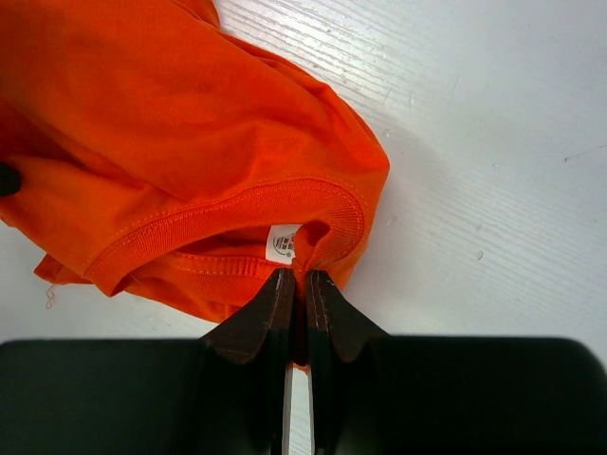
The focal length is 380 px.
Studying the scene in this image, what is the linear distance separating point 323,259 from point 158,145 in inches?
4.00

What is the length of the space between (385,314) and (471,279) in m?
0.053

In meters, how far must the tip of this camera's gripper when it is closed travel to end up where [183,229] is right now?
0.069

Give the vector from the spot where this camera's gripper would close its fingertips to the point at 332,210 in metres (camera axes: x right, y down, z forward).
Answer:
(0.015, -0.028, 0.025)

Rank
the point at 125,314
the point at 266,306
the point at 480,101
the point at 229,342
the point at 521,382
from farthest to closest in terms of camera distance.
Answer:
the point at 125,314 > the point at 480,101 > the point at 266,306 > the point at 229,342 > the point at 521,382

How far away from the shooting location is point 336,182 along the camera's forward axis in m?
0.179

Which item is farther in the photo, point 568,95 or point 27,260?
point 27,260

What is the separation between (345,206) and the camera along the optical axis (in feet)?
0.571

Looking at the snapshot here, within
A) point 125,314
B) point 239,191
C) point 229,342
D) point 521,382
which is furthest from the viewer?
point 125,314

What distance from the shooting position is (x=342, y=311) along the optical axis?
0.314ft

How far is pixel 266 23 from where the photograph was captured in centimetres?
22.0

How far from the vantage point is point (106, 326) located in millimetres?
254

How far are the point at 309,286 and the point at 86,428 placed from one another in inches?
3.72

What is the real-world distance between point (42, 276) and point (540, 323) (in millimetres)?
305

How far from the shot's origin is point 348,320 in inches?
3.54

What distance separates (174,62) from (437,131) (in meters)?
0.144

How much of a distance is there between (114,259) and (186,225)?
43mm

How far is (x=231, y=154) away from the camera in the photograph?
0.186 metres

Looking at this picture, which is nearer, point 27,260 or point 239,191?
point 239,191

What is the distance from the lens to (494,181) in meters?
0.206

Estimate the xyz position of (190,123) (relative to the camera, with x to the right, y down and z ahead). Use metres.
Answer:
(-0.055, -0.051, 0.186)

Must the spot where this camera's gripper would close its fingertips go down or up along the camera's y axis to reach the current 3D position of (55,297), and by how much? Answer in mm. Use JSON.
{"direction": "down", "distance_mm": 29}

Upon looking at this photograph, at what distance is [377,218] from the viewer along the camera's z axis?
0.714 ft

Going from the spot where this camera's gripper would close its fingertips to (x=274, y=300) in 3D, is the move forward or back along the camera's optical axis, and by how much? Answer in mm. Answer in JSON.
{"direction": "back", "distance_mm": 44}

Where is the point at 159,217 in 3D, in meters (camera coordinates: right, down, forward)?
(-0.069, -0.004, 0.183)

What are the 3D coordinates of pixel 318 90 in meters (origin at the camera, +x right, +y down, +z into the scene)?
(0.009, -0.068, 0.188)
